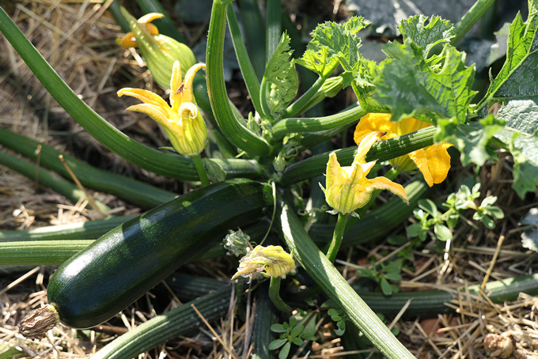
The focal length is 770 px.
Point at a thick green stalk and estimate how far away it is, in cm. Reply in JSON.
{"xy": [350, 153], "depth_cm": 79.9}
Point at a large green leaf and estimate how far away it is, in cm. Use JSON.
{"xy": [424, 84], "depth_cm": 70.4}
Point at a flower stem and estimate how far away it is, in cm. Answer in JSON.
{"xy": [337, 237], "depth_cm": 78.3}
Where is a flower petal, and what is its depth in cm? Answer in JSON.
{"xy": [144, 96], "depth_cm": 78.1}
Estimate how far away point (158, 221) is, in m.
0.815
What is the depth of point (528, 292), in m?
0.898
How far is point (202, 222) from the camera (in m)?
0.831
